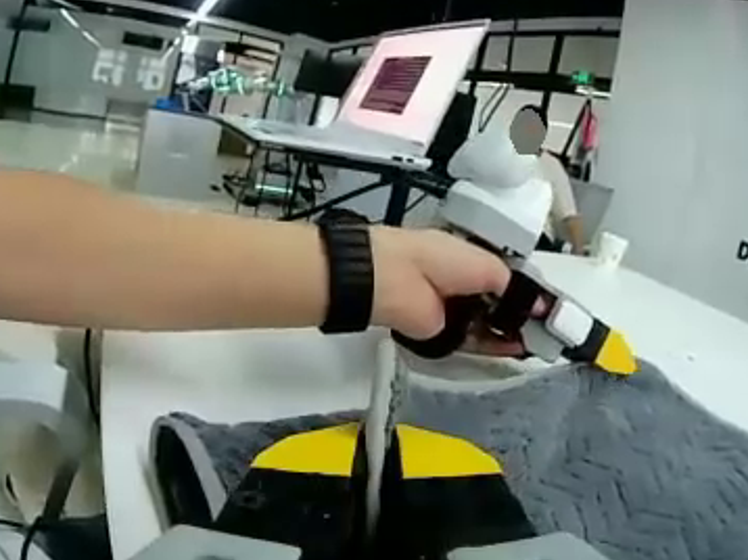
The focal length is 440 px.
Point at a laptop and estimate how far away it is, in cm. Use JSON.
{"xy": [398, 99], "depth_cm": 72.3}
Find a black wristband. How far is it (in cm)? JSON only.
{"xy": [347, 247], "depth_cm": 22.7}
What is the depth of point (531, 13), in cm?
372.1
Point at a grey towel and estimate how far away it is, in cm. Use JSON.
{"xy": [613, 460], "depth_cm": 18.6}
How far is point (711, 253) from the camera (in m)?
2.003
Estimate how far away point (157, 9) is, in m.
5.124
